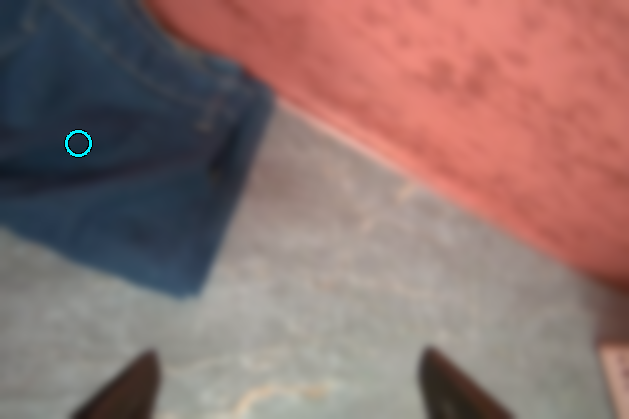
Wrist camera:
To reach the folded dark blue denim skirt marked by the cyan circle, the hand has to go left.
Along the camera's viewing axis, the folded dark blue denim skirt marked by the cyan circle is 7.4 inches out.
